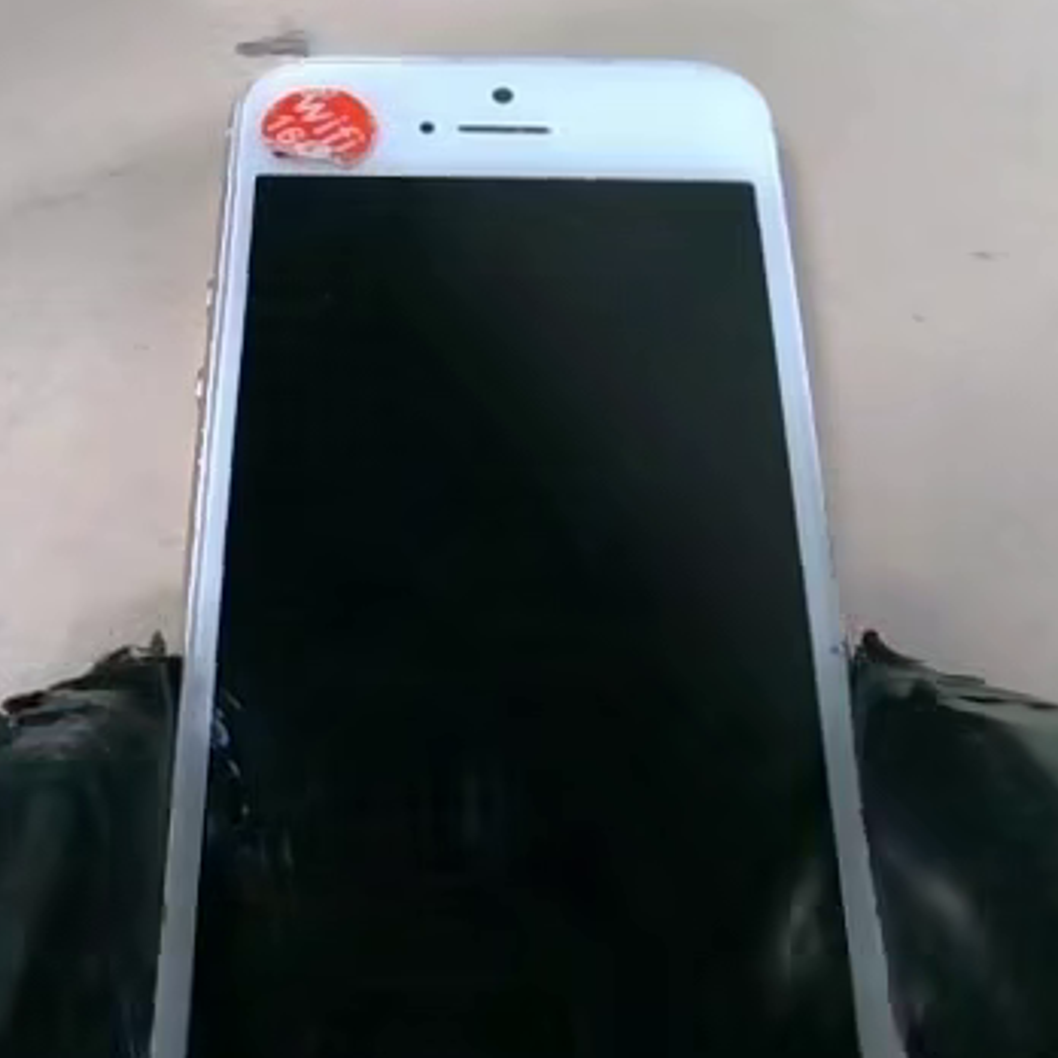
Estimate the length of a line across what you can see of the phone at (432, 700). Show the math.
Physical size ≈ 5.4 cm
Edges: (180, 700), (846, 700)
Apparent size = 846 - 180 = 666 px
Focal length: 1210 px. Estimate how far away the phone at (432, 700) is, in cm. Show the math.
Distance = focal length * physical size / apparent size = 1210 * 5.4 / 666 = 9.8 cm
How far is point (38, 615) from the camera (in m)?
0.109
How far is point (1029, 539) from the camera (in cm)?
11.1
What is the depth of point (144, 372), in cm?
11.8
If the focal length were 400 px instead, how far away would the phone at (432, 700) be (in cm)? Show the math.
Distance = focal length * physical size / apparent size = 400 * 5.4 / 666 = 3.2 cm
